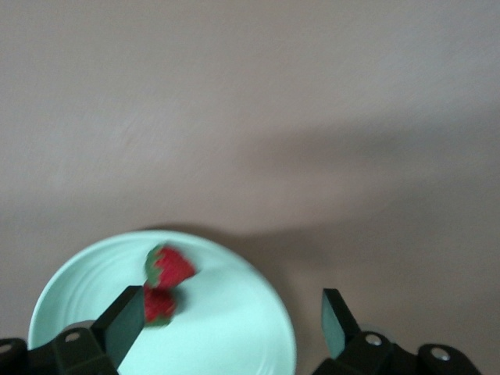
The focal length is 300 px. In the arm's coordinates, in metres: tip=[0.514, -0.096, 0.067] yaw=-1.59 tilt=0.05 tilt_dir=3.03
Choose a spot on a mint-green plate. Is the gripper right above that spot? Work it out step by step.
Mint-green plate: at (230, 327)
Going straight down, the gripper lands at: (238, 266)
Offset right in the image ≈ -0.009 m
Offset up in the image ≈ -0.056 m
Image right, in the arm's axes = (cos(yaw), sin(yaw)) = (cos(-1.59), sin(-1.59)) = (-0.019, -1.000)
Image up, in the arm's axes = (-sin(yaw), cos(yaw)) = (1.000, -0.019)
Move = offset right * image right + offset up * image up = -0.009 * (-0.019, -1.000) + (-0.056) * (1.000, -0.019) = (-0.056, 0.010) m
Goal = tip + move = (0.514, -0.096) + (-0.056, 0.010) = (0.458, -0.086) m
Distance to move = sqrt((-0.056)^2 + 0.010^2) = 0.057 m
Lined up (within 0.02 m)? 0.057 >= 0.02, so no
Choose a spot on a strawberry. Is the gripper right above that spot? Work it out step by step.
Strawberry: at (167, 269)
Going straight down, the gripper lands at: (238, 266)
Offset right in the image ≈ -0.049 m
Offset up in the image ≈ 0.002 m
Image right, in the arm's axes = (cos(yaw), sin(yaw)) = (cos(-1.59), sin(-1.59)) = (-0.019, -1.000)
Image up, in the arm's axes = (-sin(yaw), cos(yaw)) = (1.000, -0.019)
Move = offset right * image right + offset up * image up = -0.049 * (-0.019, -1.000) + 0.002 * (1.000, -0.019) = (0.003, 0.049) m
Goal = tip + move = (0.514, -0.096) + (0.003, 0.049) = (0.517, -0.047) m
Distance to move = sqrt(0.003^2 + 0.049^2) = 0.049 m
Lined up (within 0.02 m)? 0.049 >= 0.02, so no
